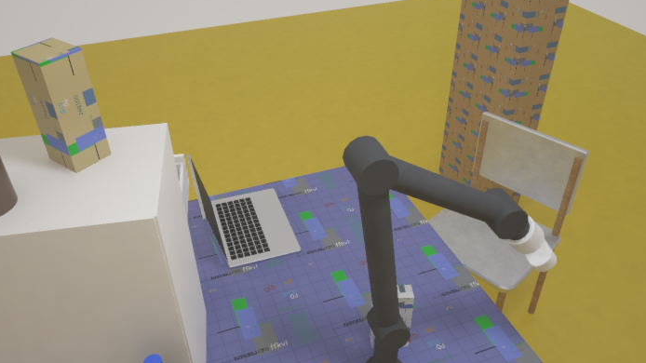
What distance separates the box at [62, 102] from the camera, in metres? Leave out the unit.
0.88
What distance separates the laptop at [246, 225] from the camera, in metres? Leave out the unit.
1.65
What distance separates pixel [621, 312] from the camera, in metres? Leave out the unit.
2.44
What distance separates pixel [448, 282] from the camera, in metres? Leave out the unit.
1.47
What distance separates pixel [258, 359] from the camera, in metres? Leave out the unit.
1.28
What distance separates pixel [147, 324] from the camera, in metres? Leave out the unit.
0.97
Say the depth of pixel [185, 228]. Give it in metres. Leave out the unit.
1.18
